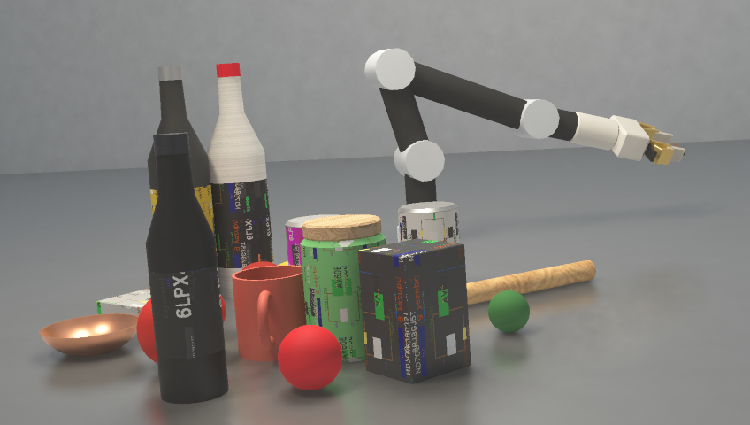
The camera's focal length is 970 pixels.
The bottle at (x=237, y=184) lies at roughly 48.7 inches from the camera.
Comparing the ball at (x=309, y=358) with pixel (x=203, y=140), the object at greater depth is pixel (x=203, y=140).
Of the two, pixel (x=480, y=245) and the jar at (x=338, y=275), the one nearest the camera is the jar at (x=338, y=275).
